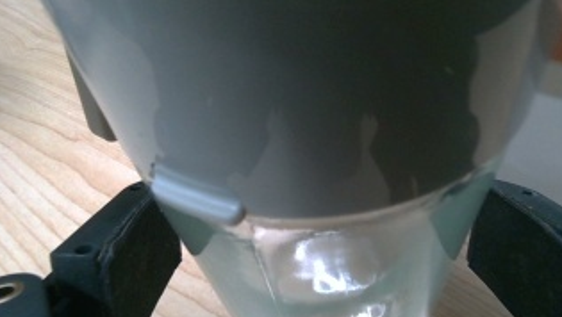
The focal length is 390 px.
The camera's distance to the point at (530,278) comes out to 7 cm.
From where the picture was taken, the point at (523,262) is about 8 cm away.
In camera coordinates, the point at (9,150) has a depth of 24 cm.
